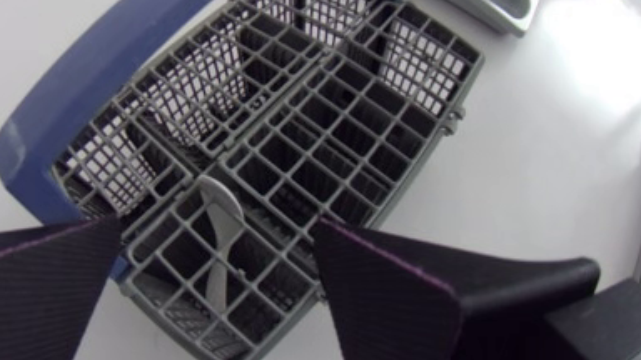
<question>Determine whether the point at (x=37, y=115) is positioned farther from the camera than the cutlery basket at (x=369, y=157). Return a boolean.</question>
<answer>false</answer>
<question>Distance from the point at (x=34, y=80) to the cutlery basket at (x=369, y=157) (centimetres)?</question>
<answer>About 37.2 centimetres apart.</answer>
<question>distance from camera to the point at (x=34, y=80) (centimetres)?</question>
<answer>I'd estimate 31.6 centimetres.</answer>
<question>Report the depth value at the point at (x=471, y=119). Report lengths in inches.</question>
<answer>Estimated at 13.0 inches.</answer>
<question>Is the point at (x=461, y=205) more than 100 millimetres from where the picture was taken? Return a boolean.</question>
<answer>true</answer>
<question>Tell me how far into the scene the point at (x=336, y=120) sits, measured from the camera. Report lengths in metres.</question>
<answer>0.179 metres, roughly.</answer>
